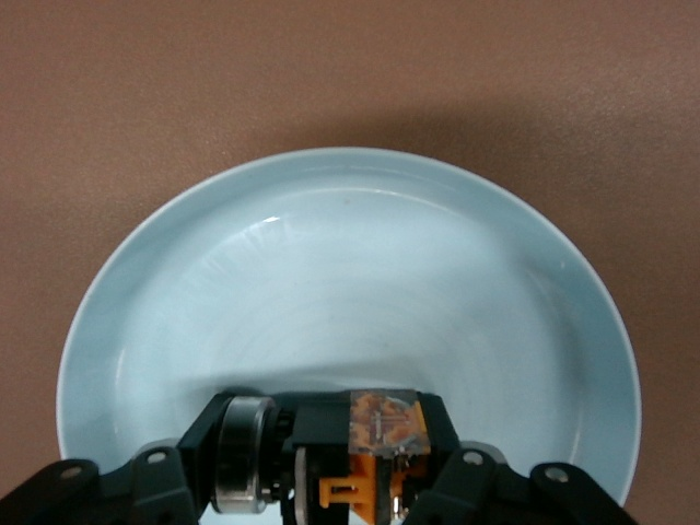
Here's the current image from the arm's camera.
Is the point at 377,442 less than 5 cm from the camera?
=> No.
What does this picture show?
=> A pale blue round plate on a brown surface, with black, orange and metallic gripper parts in front of it at the bottom of the view.
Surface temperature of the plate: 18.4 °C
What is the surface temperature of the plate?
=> 18.4 °C
Which is further off, the spot at pixel 541,501 or the spot at pixel 151,272?
=> That's the spot at pixel 151,272.
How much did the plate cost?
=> The photo can't tell me what the plate cost.
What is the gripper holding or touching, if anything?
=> Nothing that can be clearly seen.
